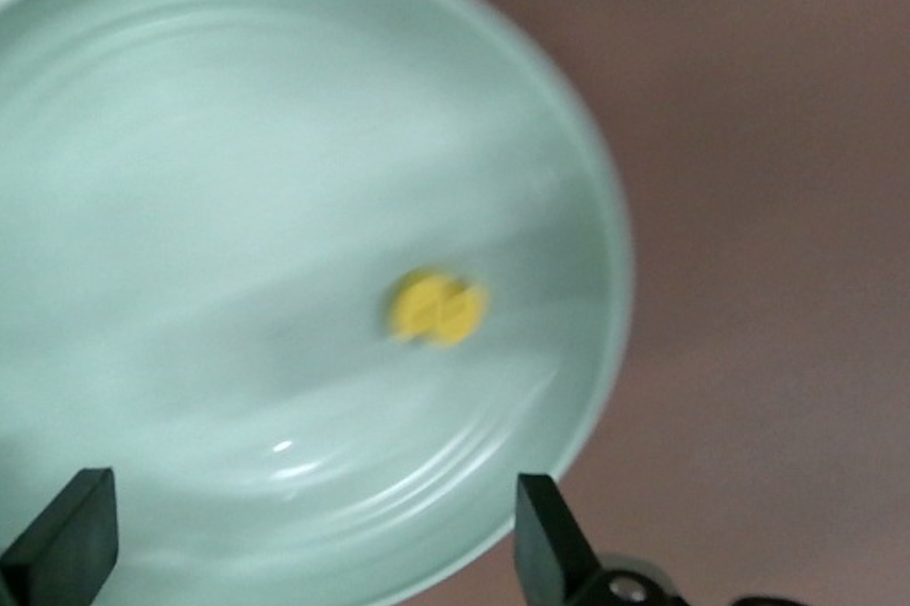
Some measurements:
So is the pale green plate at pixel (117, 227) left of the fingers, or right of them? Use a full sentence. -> To center on the pale green plate at pixel (117, 227), the arm must translate left.
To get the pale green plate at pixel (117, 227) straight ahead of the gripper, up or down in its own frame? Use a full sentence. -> For pointing at the pale green plate at pixel (117, 227), the required vertical shift in the gripper's frame is up.
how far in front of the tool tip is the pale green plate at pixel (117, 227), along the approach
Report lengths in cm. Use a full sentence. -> The forward distance from the fingertips along the gripper's pointing direction to the pale green plate at pixel (117, 227) is 2.2 cm.
